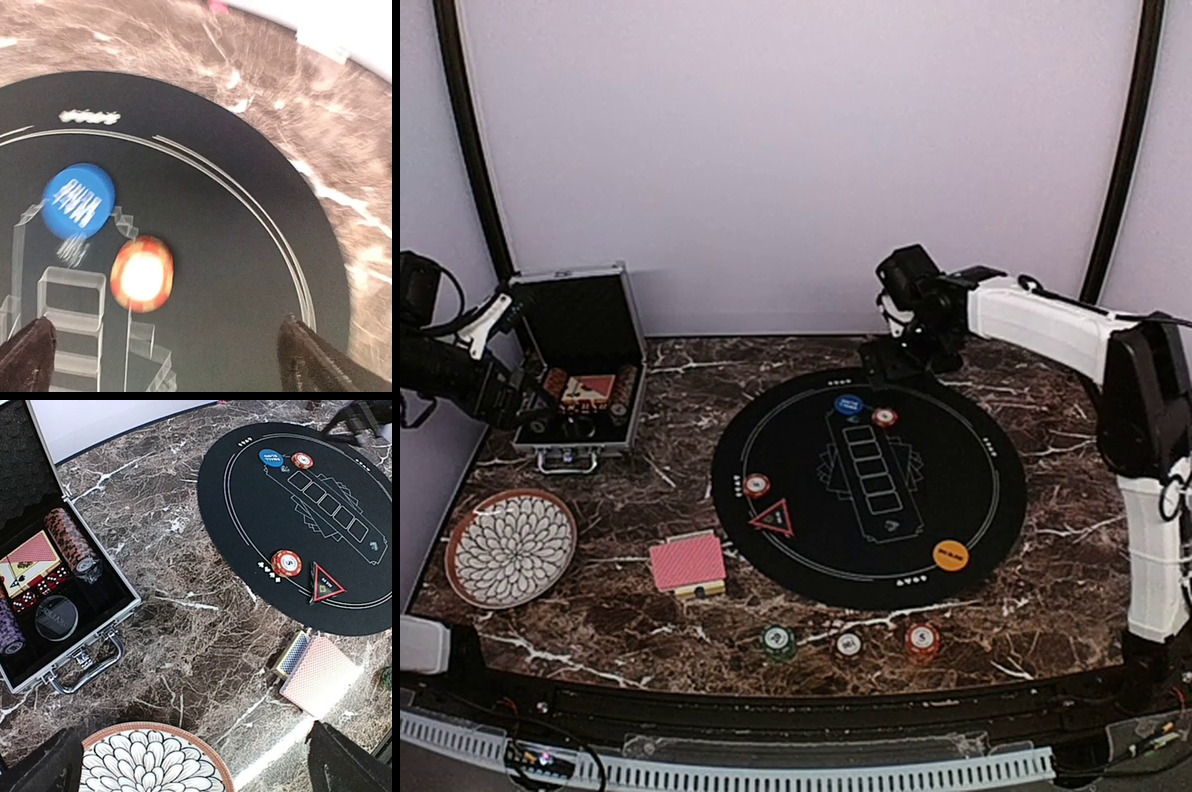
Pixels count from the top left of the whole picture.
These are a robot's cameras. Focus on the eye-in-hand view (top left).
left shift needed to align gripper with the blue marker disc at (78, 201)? Yes.
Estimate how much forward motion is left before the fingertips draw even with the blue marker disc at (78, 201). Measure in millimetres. ~109 millimetres.
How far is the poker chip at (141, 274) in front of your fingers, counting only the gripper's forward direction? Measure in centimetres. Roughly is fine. ~8 centimetres.
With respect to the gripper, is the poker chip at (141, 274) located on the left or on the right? Left.
